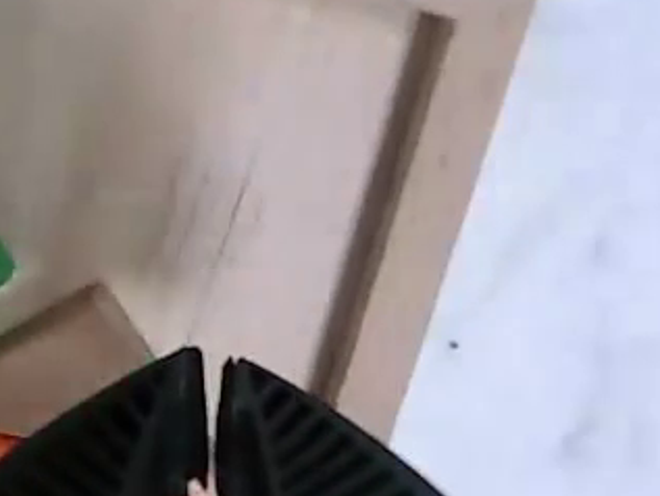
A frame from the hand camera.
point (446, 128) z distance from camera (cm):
13.0
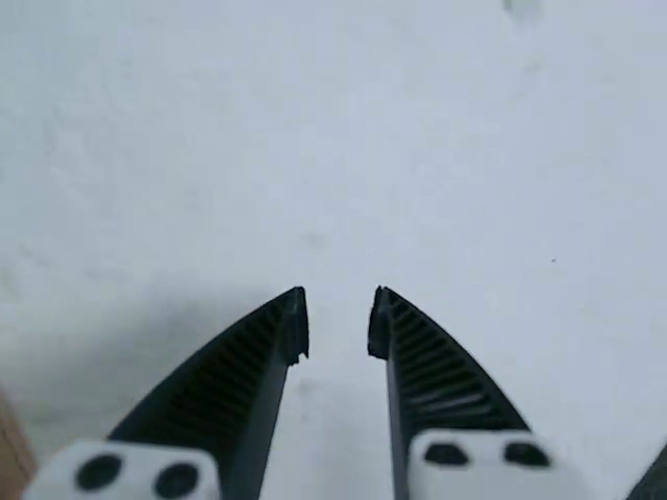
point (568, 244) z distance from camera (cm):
19.8
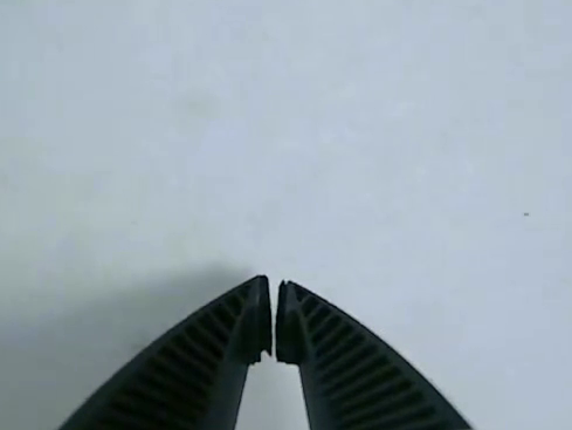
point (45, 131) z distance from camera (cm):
12.9
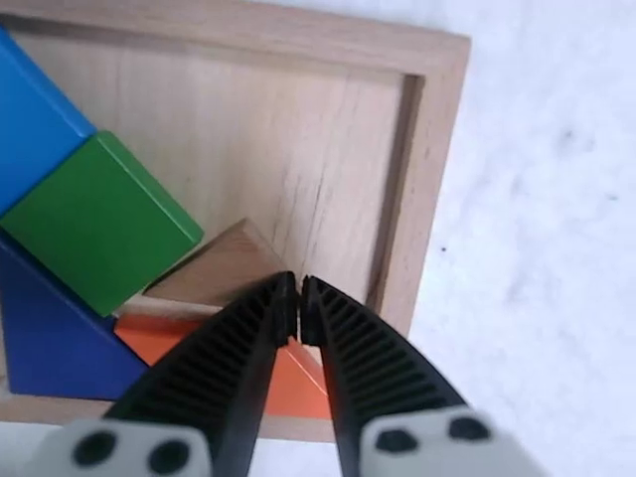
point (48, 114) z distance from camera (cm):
10.3
